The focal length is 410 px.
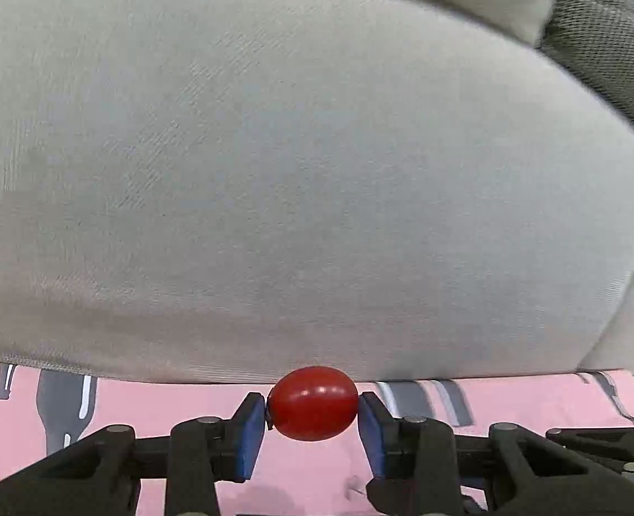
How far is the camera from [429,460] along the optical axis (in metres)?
0.078

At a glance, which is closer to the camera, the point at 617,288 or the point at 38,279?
the point at 38,279

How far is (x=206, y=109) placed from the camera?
8.30 inches

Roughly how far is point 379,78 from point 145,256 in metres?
0.173

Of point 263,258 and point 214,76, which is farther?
point 263,258

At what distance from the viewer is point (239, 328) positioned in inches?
10.61

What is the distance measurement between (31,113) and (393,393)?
1.031ft

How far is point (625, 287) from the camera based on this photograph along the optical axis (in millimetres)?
381

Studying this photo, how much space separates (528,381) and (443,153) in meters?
0.250

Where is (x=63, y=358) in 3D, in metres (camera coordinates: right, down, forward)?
(-0.180, 0.066, 0.250)

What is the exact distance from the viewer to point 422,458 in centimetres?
7.9

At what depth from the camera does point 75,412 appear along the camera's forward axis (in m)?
0.227

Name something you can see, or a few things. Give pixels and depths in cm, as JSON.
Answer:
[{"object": "oval cherry tomato", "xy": [312, 405], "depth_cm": 13.8}]

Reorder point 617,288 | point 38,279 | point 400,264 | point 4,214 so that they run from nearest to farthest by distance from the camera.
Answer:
point 4,214, point 38,279, point 400,264, point 617,288

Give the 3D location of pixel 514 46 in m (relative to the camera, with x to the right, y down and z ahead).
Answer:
(0.152, -0.168, 0.269)

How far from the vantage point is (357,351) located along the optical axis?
0.994 ft

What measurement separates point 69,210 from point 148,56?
9.6cm

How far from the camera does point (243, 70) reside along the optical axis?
209mm
